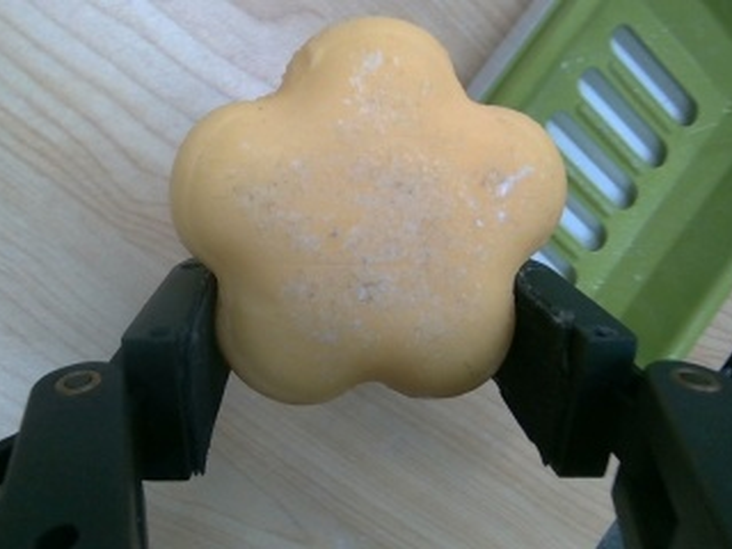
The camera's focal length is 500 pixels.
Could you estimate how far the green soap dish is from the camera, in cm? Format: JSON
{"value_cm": 16.8}

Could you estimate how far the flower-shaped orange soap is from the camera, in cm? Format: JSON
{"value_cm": 7.1}

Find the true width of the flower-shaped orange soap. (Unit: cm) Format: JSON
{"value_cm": 6.0}

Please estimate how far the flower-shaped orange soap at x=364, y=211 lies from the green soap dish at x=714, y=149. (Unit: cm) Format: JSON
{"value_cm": 16.2}

